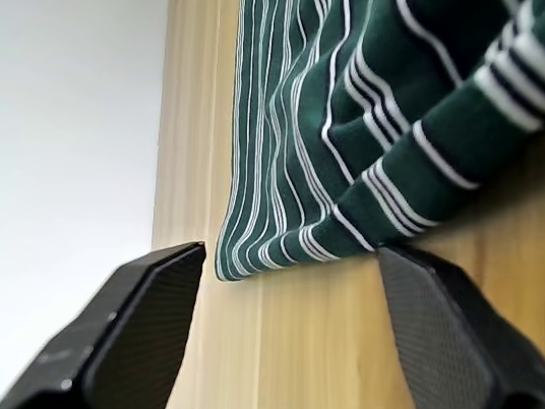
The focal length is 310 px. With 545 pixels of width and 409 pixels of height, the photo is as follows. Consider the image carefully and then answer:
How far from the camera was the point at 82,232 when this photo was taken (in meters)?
0.580

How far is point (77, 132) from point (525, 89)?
0.678 m

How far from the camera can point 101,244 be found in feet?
1.946

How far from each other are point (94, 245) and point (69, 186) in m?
0.115

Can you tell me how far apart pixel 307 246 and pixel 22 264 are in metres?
0.606

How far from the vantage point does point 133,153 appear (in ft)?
2.079

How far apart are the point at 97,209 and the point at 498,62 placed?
652mm

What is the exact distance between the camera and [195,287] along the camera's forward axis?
94 mm

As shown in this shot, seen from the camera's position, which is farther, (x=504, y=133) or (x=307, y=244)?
(x=307, y=244)

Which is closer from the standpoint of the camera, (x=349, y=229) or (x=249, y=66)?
(x=349, y=229)

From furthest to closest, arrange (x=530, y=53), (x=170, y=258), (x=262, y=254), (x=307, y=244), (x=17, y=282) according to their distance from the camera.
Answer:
1. (x=17, y=282)
2. (x=262, y=254)
3. (x=307, y=244)
4. (x=170, y=258)
5. (x=530, y=53)

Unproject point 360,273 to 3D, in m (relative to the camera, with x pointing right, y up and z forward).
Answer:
(0.035, -0.027, 0.120)

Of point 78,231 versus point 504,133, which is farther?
point 78,231

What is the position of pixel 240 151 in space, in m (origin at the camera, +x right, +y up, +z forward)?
(-0.023, 0.039, 0.229)

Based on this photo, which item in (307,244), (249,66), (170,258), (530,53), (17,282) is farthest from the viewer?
(17,282)

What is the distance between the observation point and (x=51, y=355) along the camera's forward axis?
0.053 metres

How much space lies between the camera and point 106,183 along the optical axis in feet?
1.987

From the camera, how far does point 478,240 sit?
81 mm

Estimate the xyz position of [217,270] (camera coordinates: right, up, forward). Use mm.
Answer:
(-40, -47, 222)

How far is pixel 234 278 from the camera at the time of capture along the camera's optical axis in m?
0.216

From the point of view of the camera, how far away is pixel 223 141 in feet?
0.964

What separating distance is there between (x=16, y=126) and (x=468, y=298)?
70.0cm

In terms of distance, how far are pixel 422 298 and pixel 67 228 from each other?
645 millimetres
